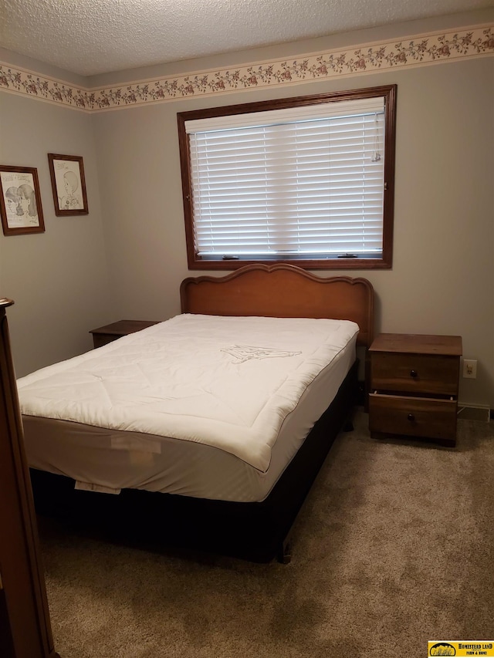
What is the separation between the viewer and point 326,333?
299cm

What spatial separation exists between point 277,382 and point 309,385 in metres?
0.16

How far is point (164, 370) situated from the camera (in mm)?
2391

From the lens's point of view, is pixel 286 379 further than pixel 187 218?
No

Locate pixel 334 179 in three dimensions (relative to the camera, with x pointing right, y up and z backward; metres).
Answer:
(0.59, 1.01, -3.33)

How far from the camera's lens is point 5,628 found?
1.31 meters

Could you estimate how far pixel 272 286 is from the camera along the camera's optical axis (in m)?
3.55

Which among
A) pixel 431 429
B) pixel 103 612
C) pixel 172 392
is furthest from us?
pixel 431 429

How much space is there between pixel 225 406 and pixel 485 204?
84.1 inches

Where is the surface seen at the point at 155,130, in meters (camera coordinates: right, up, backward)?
(-0.69, 1.49, -3.71)

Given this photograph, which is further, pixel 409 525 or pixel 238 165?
pixel 238 165

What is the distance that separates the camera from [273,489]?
175 centimetres

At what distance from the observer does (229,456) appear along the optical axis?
163cm

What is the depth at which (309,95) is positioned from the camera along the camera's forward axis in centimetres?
322

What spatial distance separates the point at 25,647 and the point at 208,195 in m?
3.02

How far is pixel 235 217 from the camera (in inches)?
144

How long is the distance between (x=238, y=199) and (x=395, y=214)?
1.12 metres

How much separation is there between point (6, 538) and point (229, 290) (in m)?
2.58

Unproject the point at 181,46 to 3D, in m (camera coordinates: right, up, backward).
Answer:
(-0.43, 1.83, -3.19)

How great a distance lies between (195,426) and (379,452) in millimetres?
1480

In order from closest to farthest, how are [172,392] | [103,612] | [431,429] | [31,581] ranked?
1. [31,581]
2. [103,612]
3. [172,392]
4. [431,429]

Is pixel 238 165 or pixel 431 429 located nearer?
pixel 431 429

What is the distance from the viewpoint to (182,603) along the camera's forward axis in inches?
68.6
